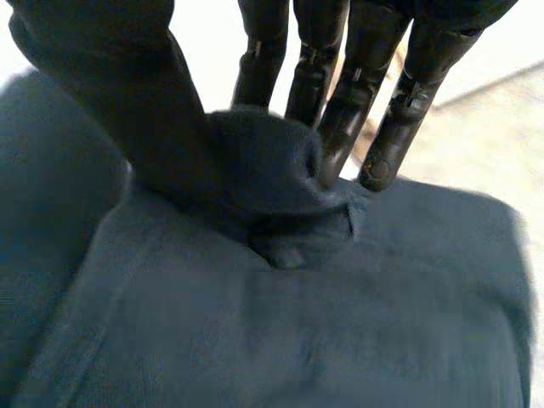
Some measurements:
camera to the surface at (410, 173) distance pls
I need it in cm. Approx. 80.2 cm.
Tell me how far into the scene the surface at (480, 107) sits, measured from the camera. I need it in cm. Approx. 77.2 cm.
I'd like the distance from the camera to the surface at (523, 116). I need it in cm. Approx. 70.0 cm.
